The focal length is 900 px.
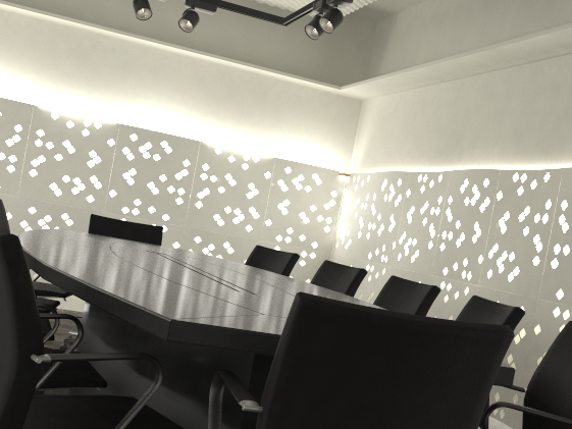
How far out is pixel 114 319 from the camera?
2.82 m

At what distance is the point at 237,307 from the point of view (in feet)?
6.93

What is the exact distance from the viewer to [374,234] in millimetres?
6444

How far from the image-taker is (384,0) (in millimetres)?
6720

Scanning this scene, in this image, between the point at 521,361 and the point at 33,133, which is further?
the point at 33,133

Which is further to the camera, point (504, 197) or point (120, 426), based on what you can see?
point (504, 197)

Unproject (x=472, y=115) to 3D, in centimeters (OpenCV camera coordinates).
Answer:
(114, -60, 550)

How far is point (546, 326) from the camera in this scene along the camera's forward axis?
424cm

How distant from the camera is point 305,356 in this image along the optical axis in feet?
4.92

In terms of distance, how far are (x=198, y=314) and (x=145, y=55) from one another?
17.4 feet

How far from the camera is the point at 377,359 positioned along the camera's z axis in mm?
1510

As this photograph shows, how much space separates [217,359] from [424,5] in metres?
4.90

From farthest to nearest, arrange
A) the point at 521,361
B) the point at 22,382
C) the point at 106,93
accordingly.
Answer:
the point at 106,93 > the point at 521,361 > the point at 22,382

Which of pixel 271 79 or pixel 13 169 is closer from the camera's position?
pixel 13 169

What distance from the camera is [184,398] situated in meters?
2.24

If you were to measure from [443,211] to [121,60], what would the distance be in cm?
276

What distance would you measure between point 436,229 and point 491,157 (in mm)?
601

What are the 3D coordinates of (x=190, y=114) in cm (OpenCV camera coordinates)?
(-72, -75, 696)

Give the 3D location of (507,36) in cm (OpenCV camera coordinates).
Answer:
(130, -104, 527)

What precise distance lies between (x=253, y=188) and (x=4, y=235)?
5497mm

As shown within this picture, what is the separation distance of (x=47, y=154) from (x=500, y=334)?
5412 mm

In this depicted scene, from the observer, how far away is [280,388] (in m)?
1.51

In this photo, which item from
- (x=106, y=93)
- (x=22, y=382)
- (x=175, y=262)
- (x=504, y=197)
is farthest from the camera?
(x=106, y=93)
